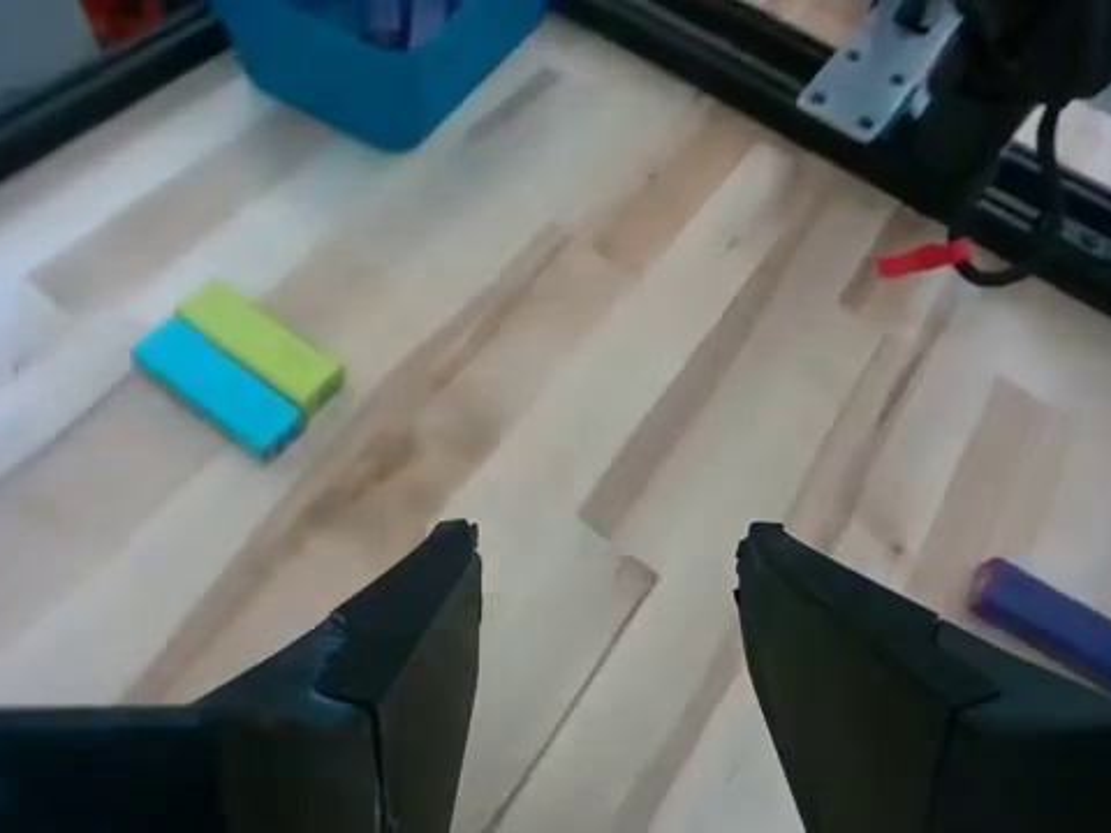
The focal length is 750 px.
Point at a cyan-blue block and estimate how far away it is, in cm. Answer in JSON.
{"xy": [179, 357], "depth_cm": 31.0}
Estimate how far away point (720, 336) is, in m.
0.369
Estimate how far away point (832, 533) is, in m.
0.325
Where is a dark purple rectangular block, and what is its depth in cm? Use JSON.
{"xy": [1017, 602], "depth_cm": 30.4}
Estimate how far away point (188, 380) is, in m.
0.306
